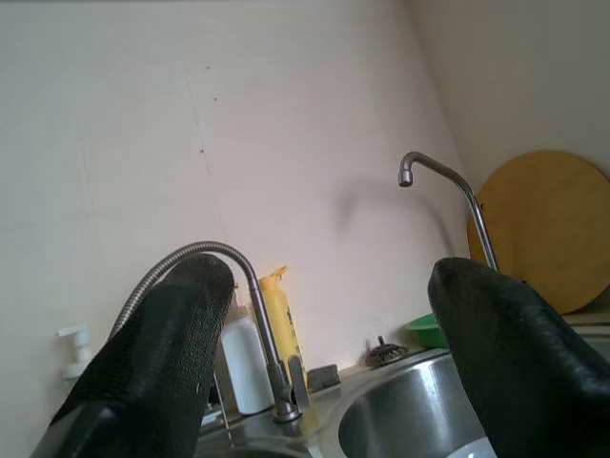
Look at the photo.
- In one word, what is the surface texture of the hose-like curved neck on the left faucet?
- Ribbed
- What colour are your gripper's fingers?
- Black
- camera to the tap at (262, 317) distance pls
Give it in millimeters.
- 526mm
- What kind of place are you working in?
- I'm at a kitchen sink in front of a plain wall.
